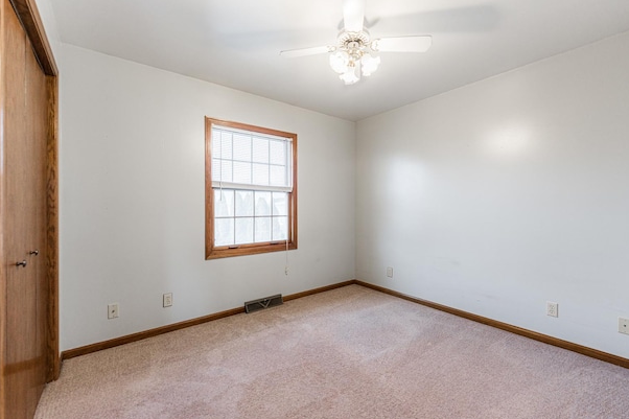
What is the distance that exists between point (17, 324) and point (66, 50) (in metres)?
2.05

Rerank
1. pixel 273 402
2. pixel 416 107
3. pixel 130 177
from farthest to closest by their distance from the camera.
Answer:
pixel 416 107 > pixel 130 177 > pixel 273 402

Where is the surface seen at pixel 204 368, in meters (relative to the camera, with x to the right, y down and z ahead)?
(-0.79, 1.14, 2.18)

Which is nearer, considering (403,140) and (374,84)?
(374,84)

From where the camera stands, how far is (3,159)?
109cm

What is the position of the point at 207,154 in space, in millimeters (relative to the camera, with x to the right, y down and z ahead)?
(-1066, -553, 2983)

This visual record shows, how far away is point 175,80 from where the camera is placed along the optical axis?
2.79m

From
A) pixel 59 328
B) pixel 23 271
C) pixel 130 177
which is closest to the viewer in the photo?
pixel 23 271

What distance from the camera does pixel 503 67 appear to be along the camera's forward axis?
2660mm

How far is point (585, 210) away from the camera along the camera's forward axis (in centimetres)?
233

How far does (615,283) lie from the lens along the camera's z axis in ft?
7.25

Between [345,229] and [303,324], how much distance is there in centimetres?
166

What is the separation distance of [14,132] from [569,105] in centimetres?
356

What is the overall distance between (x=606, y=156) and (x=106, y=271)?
4.01 meters

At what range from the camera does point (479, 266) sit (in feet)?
9.90

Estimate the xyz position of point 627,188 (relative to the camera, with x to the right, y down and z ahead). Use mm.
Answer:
(2266, -152, 2149)

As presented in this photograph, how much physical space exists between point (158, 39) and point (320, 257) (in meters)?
2.88

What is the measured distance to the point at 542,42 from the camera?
2248 millimetres

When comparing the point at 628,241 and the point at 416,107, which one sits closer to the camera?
the point at 628,241

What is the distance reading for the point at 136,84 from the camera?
2588mm

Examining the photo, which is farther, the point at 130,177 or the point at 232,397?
the point at 130,177

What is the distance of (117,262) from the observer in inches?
99.2

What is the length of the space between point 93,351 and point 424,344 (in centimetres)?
267
